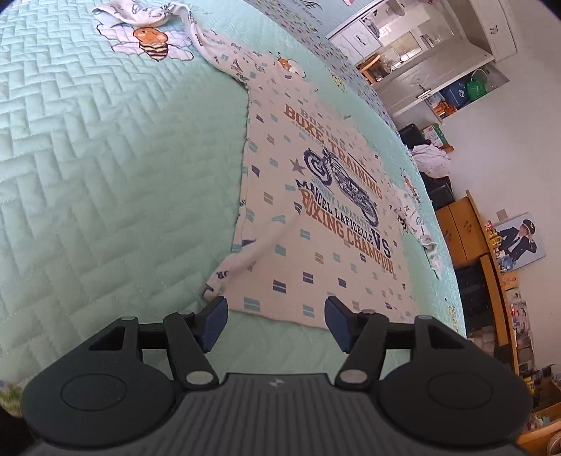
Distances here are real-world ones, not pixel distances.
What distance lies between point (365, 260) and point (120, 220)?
0.286 m

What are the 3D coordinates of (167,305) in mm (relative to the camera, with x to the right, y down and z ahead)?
(-64, 39, 140)

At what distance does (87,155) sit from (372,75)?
5.472 metres

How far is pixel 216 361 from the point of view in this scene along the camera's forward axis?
145 millimetres

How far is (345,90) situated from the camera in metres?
0.771

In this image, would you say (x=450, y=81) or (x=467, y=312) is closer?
(x=467, y=312)

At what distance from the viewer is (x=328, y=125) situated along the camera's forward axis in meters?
0.458

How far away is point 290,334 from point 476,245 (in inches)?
62.08

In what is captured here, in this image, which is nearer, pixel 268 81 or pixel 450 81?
pixel 268 81

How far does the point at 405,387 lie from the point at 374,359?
16 mm

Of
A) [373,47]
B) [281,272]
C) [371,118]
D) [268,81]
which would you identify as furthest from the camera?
[373,47]

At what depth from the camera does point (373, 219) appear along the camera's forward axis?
406mm

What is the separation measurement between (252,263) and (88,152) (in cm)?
14.7

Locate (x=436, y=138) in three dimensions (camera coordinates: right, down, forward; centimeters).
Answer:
(149.9, -92.6, 196.9)

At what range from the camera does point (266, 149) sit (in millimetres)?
276

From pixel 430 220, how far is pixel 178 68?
0.917 metres

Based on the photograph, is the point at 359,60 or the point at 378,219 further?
the point at 359,60

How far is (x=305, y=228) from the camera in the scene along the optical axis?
0.864 feet

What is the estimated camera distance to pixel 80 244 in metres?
0.115

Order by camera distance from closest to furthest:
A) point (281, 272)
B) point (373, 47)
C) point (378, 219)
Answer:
point (281, 272), point (378, 219), point (373, 47)

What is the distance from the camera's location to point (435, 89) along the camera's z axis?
6.624ft

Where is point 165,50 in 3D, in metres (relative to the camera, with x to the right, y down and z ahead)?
(-0.132, -0.225, 0.231)

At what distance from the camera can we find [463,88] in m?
1.883
